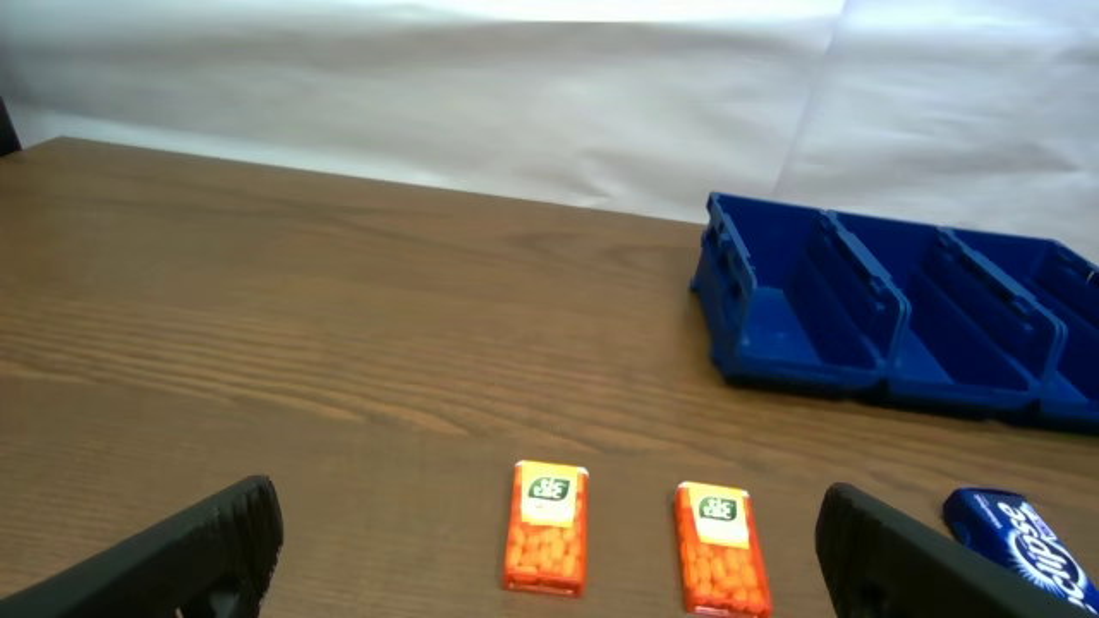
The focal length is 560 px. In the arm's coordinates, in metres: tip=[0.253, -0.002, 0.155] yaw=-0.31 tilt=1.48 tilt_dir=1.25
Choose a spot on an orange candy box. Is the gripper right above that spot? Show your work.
Orange candy box: pixel (727, 591)
Going straight down, the gripper lands: below the image
Error right in the image ≈ 0.100 m
Error up in the image ≈ 0.087 m
Image right, in the arm's axes = (cos(yaw), sin(yaw)) = (cos(-0.31), sin(-0.31)) = (0.952, -0.305)
Image up, in the arm's axes = (-sin(yaw), cos(yaw)) = (0.305, 0.952)
Move = error right × image right + error up × image up = 0.100 × (0.952, -0.305) + 0.087 × (0.305, 0.952) = (0.122, 0.052) m
New position = tip + move = (0.253, -0.002) + (0.122, 0.052) = (0.375, 0.050) m
Distance to move = √(0.122² + 0.052²) = 0.133 m
Lined up (within 0.02 m)? 0.133 ≥ 0.02, so no
